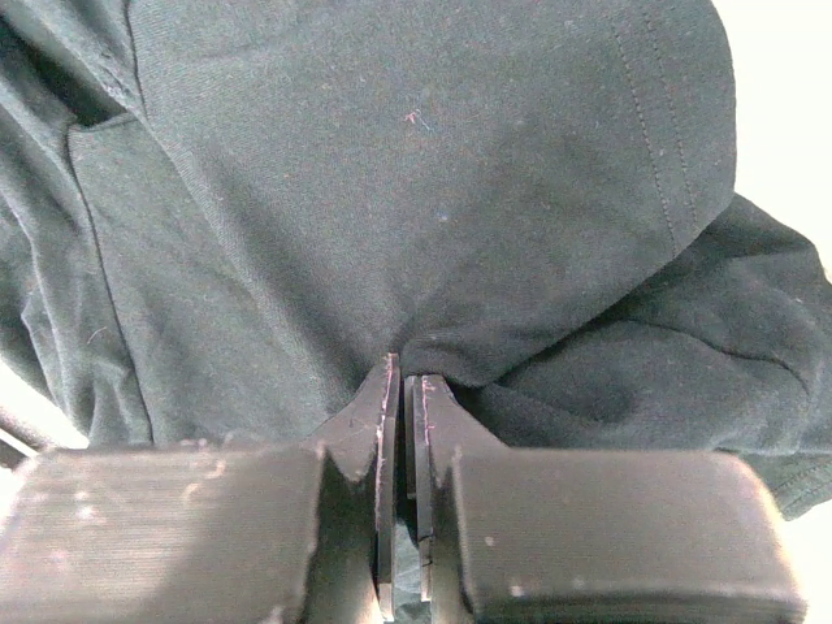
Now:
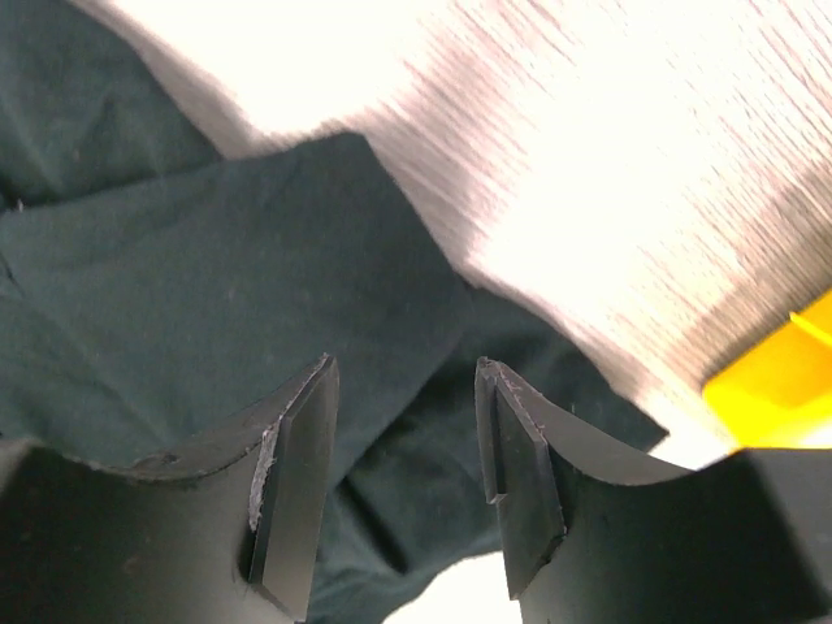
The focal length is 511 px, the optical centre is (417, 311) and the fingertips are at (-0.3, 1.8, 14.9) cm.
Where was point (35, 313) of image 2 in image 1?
[168, 173]
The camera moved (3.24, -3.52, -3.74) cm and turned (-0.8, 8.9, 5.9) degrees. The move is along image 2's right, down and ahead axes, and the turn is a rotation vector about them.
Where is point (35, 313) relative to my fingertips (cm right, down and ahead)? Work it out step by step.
Match in image 1: (168, 173)
Lens distortion: small
With the camera's turn undone = (168, 173) rotated by (0.8, -8.9, -5.9) degrees = (44, 185)
Shift in y = 185 - 313 = -128 px
Pixels from centre = 185 - 311 = -126 px
Depth = (focal length * move down - pixels from centre * move ahead) / shift = (511 * (-3.52) - (-126) * (-3.74)) / (-128) = (-1798.72 - 471.24) / (-128) = -2269.96 / (-128) = 17.7 cm
Right of the camera ≈ -13.4 cm
Down from the camera ≈ 0.1 cm
Offset = (right, down, depth) - fingertips = (-13.4, 0.1, 17.7) - (-0.3, 1.8, 14.9) = (-13.1, -1.7, 2.8) cm
Would closing now pinch that exact spot? no
